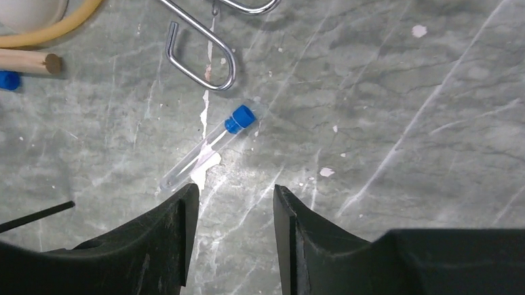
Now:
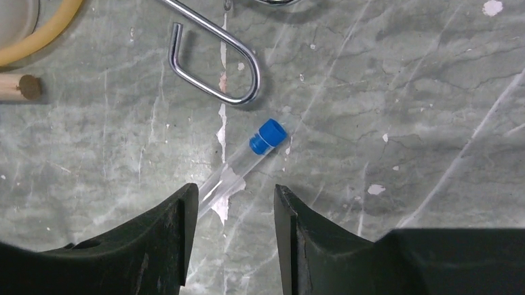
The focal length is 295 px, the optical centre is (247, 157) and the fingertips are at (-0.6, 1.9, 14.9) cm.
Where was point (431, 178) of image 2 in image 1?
[371, 165]
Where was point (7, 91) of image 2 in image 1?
[34, 65]
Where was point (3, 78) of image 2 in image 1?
[33, 54]
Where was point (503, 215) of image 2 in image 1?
[428, 202]
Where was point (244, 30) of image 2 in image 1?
[227, 32]
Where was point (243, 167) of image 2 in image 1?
[219, 144]
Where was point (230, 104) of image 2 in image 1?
[213, 90]
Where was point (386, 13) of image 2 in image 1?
[338, 28]
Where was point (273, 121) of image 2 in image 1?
[245, 107]
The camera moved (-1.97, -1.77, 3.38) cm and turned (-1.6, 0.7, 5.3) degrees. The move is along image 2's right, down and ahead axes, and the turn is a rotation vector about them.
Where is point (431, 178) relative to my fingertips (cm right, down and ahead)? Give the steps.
Same point in image 1: (371, 165)
Lens distortion: small
With the camera's turn undone = (371, 165) rotated by (1.6, -0.7, -5.3) degrees = (367, 145)
Shift in x = 367 − 431 = -64 px
Pixels from centre = 367 − 247 = 120 px
Depth = (focal length × move right − pixels from centre × move ahead) ÷ shift = (295 × (-1.97) − 120 × 3.38) ÷ (-64) = (-581.15 − 405.6) ÷ (-64) = -986.75 ÷ (-64) = 15.4 cm
Right of the camera = (x − centre x) × depth ÷ focal length = (431 − 247) × 15.4 ÷ 295 = 9.6 cm
Down from the camera = (y − centre y) × depth ÷ focal length = (178 − 157) × 15.4 ÷ 295 = 1.1 cm
From the fingertips = (right, down, depth) − fingertips = (9.6, 1.1, 15.4) − (-0.6, 1.9, 14.9) = (10.2, -0.8, 0.5) cm
If I closed now, would that point be between the fingertips? no
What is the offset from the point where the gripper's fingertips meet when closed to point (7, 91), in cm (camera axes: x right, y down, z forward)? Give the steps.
Same point in image 1: (34, 65)
Lens distortion: small
With the camera's turn undone = (34, 65) rotated by (1.6, -0.7, -5.3) degrees = (19, 76)
Shift in y = 76 − 91 = -15 px
Pixels from centre = 76 − 157 = -81 px
Depth = (focal length × move down − pixels from centre × move ahead) ÷ shift = (295 × (-1.77) − (-81) × 3.38) ÷ (-15) = (-522.15 − (-273.78)) ÷ (-15) = -248.37 ÷ (-15) = 16.6 cm
Right of the camera ≈ -13.7 cm
Down from the camera ≈ -3.7 cm
From the fingertips = (right, down, depth) − fingertips = (-13.7, -3.7, 16.6) − (-0.6, 1.9, 14.9) = (-13.1, -5.6, 1.7) cm
If I closed now, would that point be between the fingertips? no
